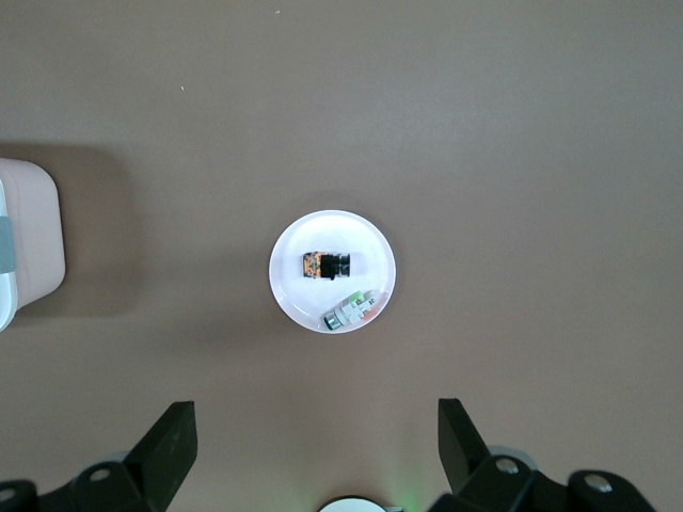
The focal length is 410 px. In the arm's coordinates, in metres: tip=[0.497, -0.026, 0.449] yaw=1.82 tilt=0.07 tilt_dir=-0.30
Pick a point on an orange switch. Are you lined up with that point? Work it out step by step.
Orange switch: at (328, 264)
Going straight down, the gripper lands at: (344, 245)
Offset right in the image: about -0.022 m
Offset up in the image: about -0.022 m
Image right, in the arm's axes = (cos(yaw), sin(yaw)) = (cos(1.82), sin(1.82)) = (-0.247, 0.969)
Image up, in the arm's axes = (-sin(yaw), cos(yaw)) = (-0.969, -0.247)
Move = offset right * image right + offset up * image up = -0.022 * (-0.247, 0.969) + (-0.022) * (-0.969, -0.247) = (0.027, -0.016) m
Goal = tip + move = (0.497, -0.026) + (0.027, -0.016) = (0.524, -0.042) m
Length of the move = sqrt(0.027^2 + (-0.016)^2) = 0.031 m
Lined up (within 0.02 m)? 0.031 >= 0.02, so no
